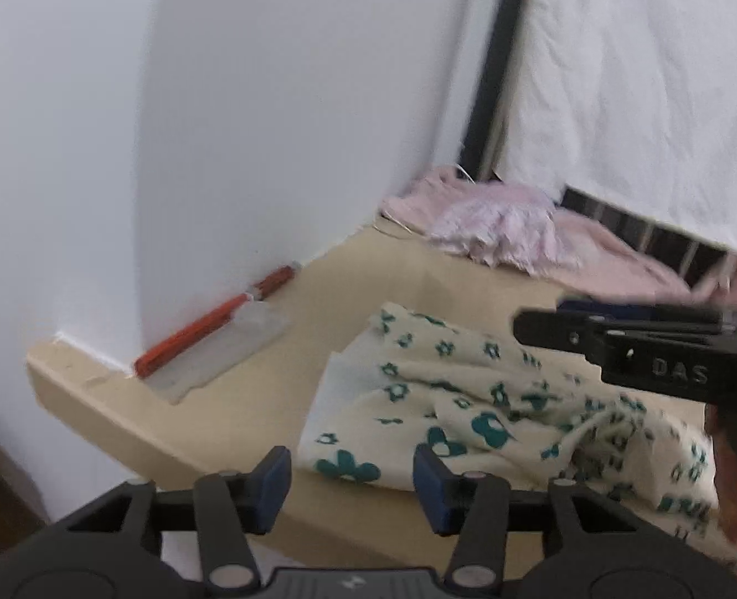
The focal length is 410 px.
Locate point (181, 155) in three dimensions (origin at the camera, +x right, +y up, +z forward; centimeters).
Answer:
(-9.5, 7.8, 19.1)

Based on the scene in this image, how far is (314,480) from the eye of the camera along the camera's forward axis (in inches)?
7.14

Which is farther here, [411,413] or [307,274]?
[307,274]

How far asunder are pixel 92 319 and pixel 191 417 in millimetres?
85

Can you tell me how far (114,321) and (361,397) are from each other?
5.86 inches

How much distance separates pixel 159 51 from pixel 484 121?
2.873ft

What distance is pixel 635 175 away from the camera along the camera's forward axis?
2.340ft

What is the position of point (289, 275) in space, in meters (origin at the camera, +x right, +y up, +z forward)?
(-0.068, 0.021, 0.356)

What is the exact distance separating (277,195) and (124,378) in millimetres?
177

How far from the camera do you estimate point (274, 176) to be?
29.5cm

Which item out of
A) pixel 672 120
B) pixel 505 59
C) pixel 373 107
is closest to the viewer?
pixel 373 107

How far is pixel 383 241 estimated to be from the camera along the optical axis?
1.757ft

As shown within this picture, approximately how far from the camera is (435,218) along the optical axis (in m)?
0.645

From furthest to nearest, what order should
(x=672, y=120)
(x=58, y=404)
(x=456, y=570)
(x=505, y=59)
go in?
(x=505, y=59)
(x=672, y=120)
(x=58, y=404)
(x=456, y=570)

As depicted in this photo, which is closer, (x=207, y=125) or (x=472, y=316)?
(x=207, y=125)

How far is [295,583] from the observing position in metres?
0.054

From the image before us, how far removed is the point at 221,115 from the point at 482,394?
224 millimetres

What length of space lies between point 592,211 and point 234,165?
2.757 ft

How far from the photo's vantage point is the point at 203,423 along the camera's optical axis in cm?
19.7

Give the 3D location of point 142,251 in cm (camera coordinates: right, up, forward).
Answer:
(-11.3, 2.8, 18.5)

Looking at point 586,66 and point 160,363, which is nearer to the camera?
point 160,363

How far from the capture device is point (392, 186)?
2.185 ft

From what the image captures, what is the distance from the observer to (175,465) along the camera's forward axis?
6.85 inches
